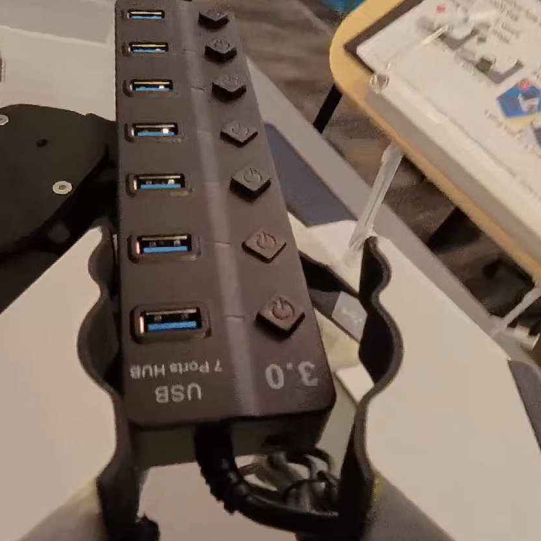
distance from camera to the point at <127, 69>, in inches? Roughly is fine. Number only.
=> 7
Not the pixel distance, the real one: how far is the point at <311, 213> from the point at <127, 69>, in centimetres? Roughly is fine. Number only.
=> 40
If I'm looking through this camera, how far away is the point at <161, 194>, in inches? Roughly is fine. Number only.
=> 6
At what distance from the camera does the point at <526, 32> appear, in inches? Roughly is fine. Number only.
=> 15
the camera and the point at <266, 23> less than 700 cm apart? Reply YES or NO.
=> YES
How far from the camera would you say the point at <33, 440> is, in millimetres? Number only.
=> 72
